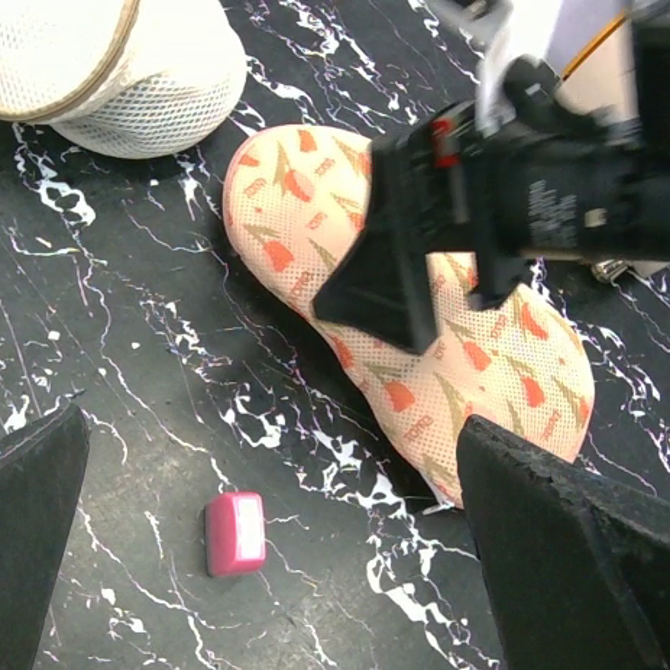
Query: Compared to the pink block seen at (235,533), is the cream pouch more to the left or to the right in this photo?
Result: left
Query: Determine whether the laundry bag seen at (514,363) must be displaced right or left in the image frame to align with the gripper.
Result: left
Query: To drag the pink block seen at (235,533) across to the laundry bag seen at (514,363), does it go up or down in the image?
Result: up
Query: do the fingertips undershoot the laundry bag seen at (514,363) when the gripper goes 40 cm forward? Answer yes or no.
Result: no
